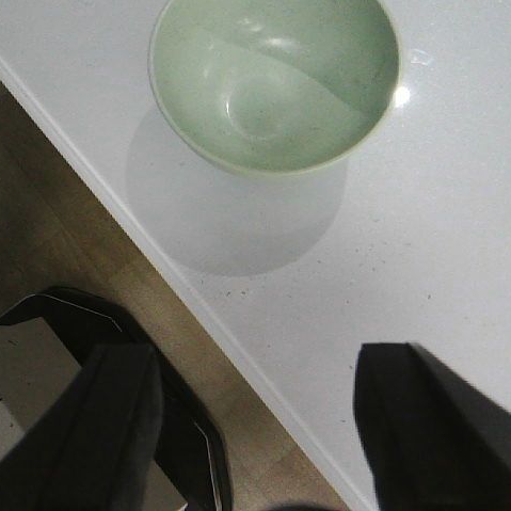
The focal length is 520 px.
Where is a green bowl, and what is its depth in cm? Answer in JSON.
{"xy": [271, 84], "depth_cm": 33.6}
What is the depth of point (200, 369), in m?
1.099
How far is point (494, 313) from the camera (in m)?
0.306
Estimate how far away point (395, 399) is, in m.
0.096
